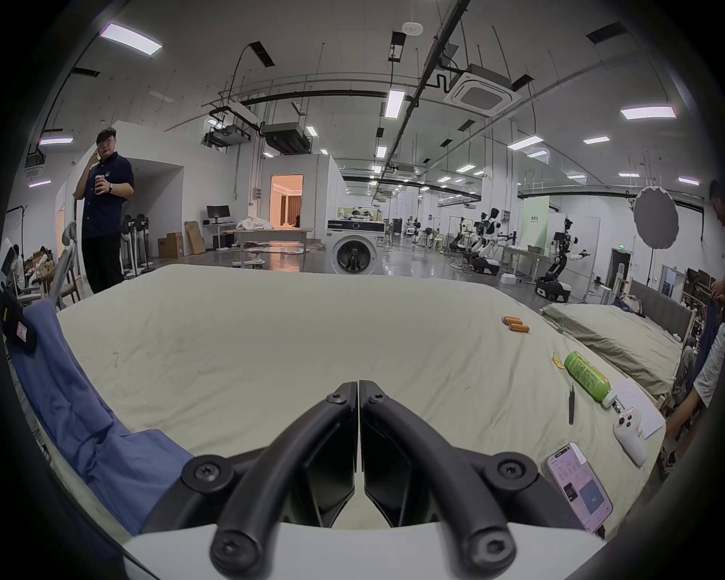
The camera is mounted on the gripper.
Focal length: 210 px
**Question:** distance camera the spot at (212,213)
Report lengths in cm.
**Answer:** 478.1 centimeters

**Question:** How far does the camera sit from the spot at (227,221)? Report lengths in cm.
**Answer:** 565.5 centimeters

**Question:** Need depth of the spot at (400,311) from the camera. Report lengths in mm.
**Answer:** 667 millimeters

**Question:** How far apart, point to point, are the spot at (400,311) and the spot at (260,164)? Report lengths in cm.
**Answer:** 767.5 centimeters

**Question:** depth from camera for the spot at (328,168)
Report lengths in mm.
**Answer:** 6258 millimeters

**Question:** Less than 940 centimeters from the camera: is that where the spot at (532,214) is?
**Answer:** yep

